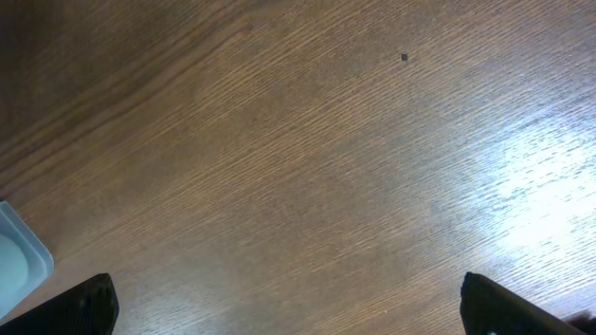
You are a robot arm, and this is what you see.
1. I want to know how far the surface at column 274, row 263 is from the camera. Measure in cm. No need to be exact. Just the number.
28
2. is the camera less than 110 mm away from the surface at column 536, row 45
No.
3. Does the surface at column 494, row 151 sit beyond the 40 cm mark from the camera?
No.
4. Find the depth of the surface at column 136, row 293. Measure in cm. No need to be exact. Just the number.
29
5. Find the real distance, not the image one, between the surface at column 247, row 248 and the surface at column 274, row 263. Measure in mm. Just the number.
25
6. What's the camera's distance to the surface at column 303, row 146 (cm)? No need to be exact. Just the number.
25
